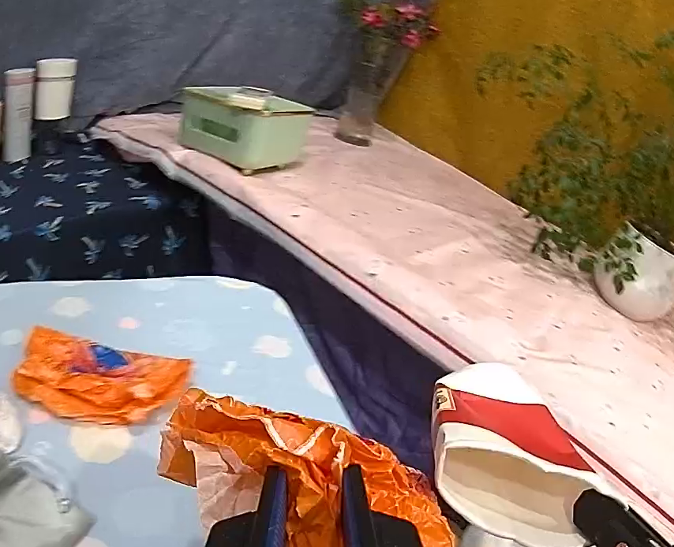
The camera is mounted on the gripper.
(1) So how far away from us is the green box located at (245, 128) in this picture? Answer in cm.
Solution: about 72.0 centimetres
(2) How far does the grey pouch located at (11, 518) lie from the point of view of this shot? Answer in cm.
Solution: about 22.9 centimetres
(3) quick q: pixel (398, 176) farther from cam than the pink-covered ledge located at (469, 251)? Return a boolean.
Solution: true
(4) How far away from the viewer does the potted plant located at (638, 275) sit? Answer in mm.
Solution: about 681 millimetres
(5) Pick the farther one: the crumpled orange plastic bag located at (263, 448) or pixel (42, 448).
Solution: pixel (42, 448)
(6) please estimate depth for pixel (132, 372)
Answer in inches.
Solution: about 14.8 inches
